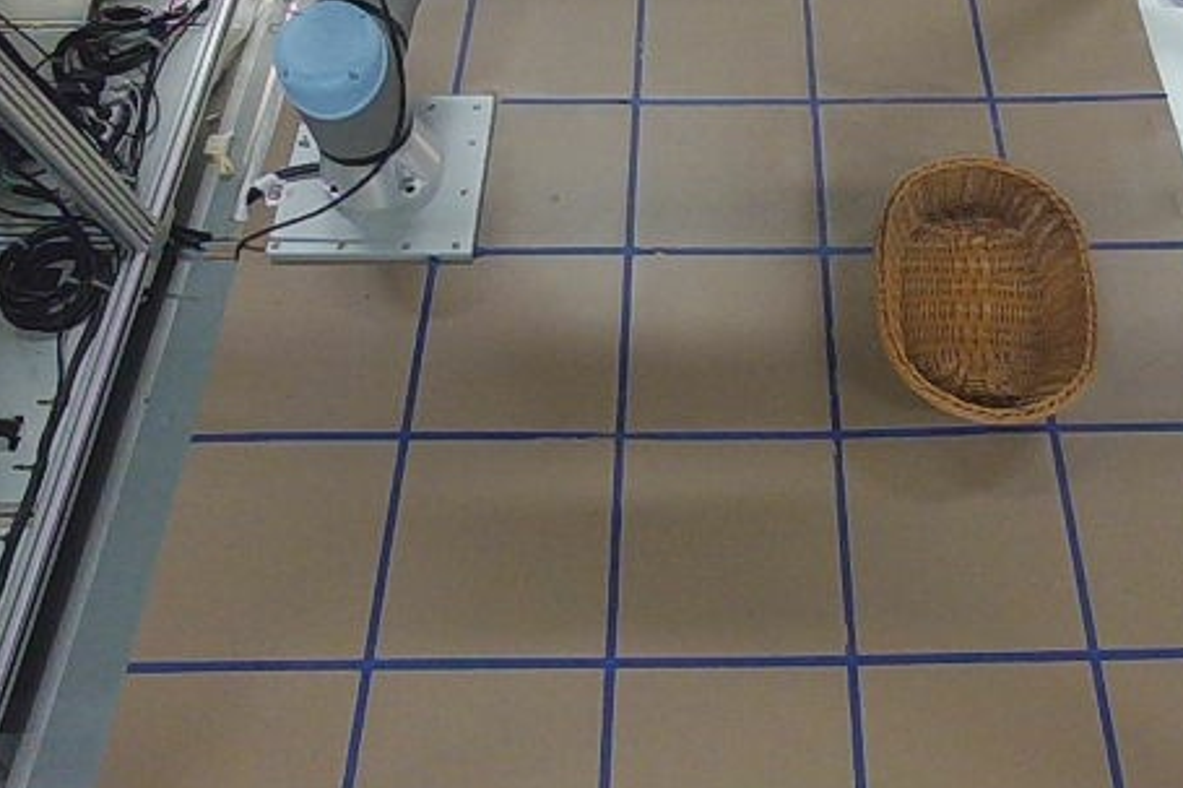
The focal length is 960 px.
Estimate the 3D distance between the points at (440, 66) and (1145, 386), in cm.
100.0
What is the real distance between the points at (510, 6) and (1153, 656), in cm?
115.5
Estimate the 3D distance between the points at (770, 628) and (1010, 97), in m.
0.769
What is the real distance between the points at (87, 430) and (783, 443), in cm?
145.4
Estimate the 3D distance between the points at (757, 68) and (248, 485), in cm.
82.2
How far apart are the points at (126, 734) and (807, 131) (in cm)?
100.2
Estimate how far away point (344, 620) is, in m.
0.967
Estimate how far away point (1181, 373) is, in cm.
109.2
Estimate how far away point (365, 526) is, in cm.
101.3
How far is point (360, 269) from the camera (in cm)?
117.2
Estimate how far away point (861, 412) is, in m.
1.075
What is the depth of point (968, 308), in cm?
112.0
